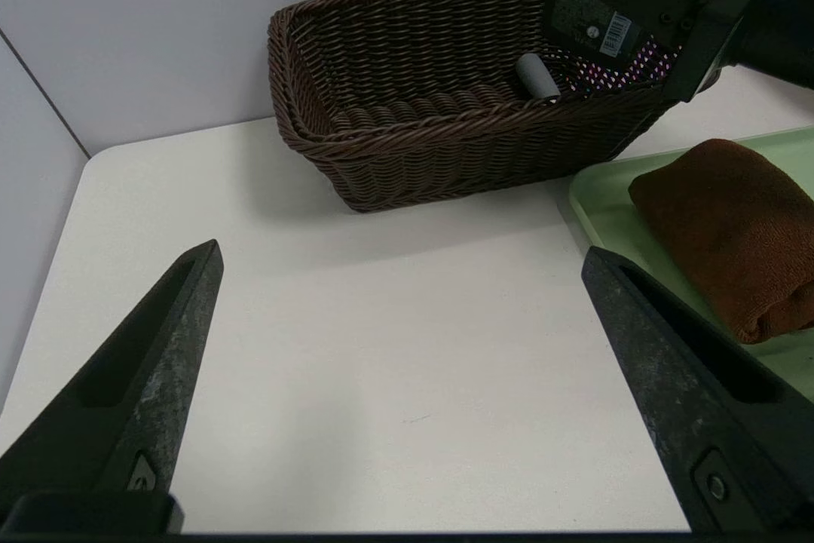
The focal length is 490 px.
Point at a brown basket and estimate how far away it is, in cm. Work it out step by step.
Position in the image: (382, 130)
Edge pixels: (273, 105), (670, 105)
Size in pixels = 670 - 273 = 397 px
True size ≈ 26.4 cm
Distance from the camera = focal length · true size / size in pixels = 490 · 26.4 / 397 = 32.6 cm
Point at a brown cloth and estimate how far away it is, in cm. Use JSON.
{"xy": [754, 243], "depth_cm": 26.7}
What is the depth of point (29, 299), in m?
0.38
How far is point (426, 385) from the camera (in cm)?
30.4
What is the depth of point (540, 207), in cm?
38.0
